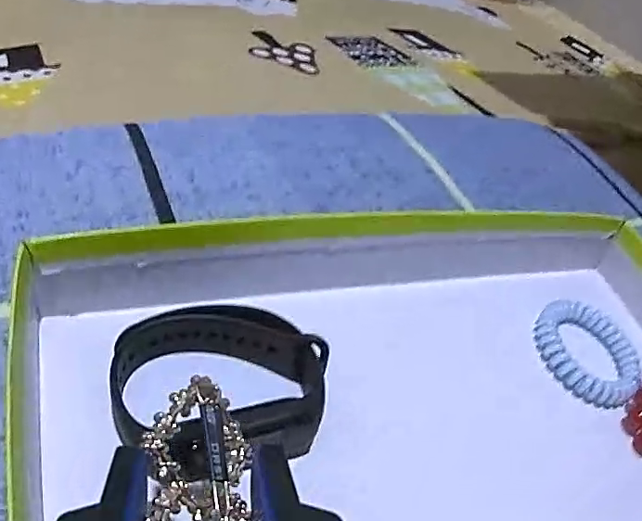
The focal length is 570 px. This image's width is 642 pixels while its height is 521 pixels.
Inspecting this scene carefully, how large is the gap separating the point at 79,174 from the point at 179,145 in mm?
56

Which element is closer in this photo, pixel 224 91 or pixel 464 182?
pixel 464 182

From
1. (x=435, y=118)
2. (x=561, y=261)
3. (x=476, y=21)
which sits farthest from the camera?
(x=476, y=21)

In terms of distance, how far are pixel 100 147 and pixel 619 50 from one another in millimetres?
1257

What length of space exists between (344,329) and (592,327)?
12.2 cm

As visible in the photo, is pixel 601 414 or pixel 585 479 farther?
pixel 601 414

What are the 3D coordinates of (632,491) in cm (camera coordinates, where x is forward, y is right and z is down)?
(18.0, 12.3, 8.1)

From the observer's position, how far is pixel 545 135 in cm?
40.6

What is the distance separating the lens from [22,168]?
24.2 centimetres

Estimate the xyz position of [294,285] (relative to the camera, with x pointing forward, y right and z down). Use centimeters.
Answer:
(21.3, -1.0, 1.0)

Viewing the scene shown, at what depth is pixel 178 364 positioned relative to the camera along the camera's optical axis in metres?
0.178

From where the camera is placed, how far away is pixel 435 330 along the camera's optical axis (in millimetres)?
219

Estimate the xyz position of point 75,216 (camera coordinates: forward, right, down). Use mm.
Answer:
(224, -102, -20)

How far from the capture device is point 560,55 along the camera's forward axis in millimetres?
942

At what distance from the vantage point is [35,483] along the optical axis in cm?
12.8

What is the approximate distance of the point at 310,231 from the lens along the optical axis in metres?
0.205

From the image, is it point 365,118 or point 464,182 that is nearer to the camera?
point 464,182

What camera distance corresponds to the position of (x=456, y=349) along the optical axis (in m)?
0.214

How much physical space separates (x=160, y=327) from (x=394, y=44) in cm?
65.5

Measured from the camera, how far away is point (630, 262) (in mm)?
266

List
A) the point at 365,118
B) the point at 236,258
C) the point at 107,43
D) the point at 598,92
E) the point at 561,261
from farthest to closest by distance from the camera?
the point at 598,92
the point at 107,43
the point at 365,118
the point at 561,261
the point at 236,258

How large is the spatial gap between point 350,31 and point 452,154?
0.463 meters

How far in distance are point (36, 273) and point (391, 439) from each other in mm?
127
